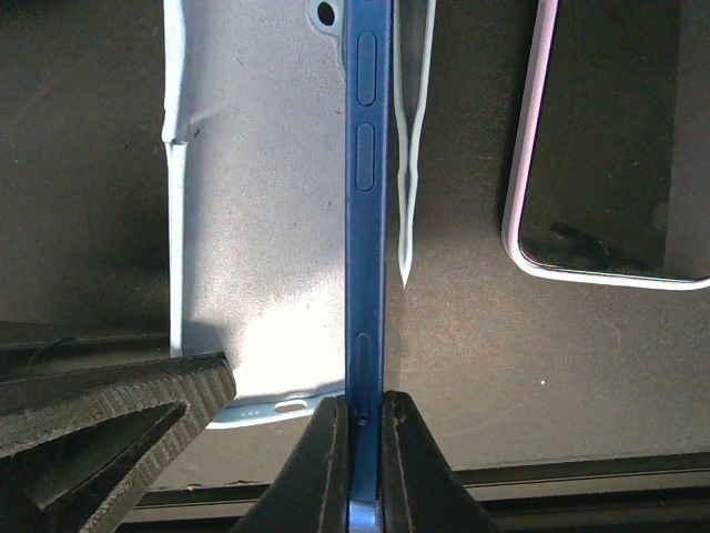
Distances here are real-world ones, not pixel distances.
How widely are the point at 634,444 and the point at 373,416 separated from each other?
0.486 feet

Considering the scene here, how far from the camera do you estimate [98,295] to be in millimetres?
172

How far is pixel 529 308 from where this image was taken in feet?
0.529

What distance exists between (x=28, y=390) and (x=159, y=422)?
3.6 cm

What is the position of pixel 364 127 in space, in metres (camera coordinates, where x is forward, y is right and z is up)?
(0.075, 0.002, 0.024)

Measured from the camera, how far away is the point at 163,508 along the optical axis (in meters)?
0.201

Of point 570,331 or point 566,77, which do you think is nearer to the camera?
point 566,77

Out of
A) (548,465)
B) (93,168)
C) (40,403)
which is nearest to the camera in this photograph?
(40,403)

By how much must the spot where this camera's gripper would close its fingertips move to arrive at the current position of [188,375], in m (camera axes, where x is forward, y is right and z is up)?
(0.029, -0.050, 0.002)

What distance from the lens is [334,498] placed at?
0.200 feet

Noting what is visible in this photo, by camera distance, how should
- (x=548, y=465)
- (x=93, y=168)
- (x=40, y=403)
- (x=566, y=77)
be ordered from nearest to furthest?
(x=40, y=403) → (x=566, y=77) → (x=93, y=168) → (x=548, y=465)

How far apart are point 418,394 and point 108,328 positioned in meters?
0.129

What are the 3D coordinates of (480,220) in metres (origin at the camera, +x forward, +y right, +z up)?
(0.154, 0.046, 0.017)

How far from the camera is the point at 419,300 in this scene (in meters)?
0.163

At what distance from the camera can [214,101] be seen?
0.456 feet

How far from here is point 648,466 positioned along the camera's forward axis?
17.8 cm

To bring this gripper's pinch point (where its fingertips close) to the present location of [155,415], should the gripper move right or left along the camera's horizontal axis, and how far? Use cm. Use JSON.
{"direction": "left", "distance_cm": 6.0}

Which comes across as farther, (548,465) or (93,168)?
(548,465)

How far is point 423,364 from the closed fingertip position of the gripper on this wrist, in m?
0.080

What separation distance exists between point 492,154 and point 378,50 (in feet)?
0.284

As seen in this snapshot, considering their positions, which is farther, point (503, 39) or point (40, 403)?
point (503, 39)

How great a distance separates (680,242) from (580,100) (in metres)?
0.058

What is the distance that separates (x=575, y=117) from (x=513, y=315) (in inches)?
2.81

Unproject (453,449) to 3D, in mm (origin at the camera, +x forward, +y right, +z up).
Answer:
(181, 43, -76)

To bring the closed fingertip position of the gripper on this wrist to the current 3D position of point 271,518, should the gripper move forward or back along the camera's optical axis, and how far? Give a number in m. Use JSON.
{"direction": "back", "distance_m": 0.044}

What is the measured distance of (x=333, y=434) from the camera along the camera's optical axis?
0.239 feet

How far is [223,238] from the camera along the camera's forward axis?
148 millimetres
